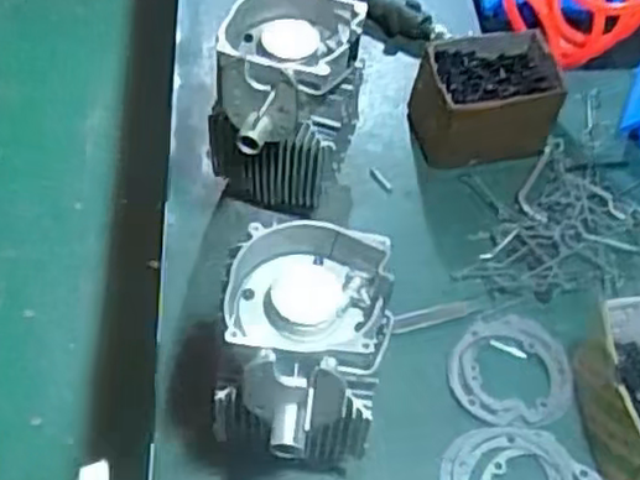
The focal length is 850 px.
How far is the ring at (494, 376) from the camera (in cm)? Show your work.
Edges: (446, 370), (571, 370)
Physical span ≈ 11.6 cm
Span in pixels = 571 - 446 = 125 px
Depth = focal length * physical span / span in pixels = 850 * 11.6 / 125 = 78.9 cm
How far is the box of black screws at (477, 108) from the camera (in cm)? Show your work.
Edges: (408, 100), (564, 100)
Physical span ≈ 17.4 cm
Span in pixels = 564 - 408 = 156 px
Depth = focal length * physical span / span in pixels = 850 * 17.4 / 156 = 94.8 cm
